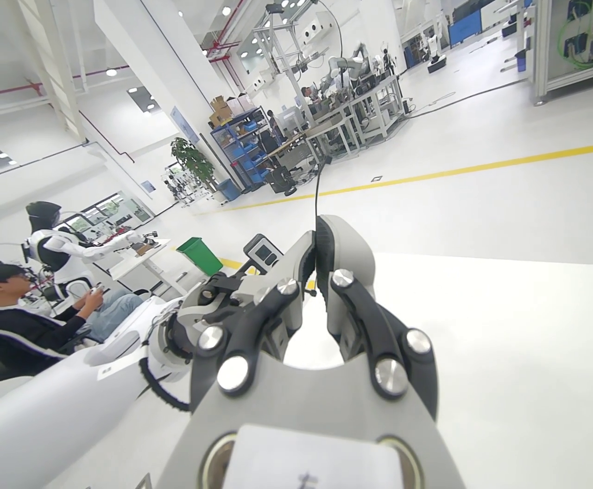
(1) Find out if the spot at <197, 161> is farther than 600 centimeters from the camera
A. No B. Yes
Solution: A. No
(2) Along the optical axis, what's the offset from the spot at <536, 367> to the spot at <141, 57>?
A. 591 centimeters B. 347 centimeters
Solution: B. 347 centimeters
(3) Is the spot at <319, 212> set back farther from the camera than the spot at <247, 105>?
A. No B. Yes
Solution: A. No
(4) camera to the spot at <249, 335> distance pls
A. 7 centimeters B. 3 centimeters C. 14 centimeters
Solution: A. 7 centimeters
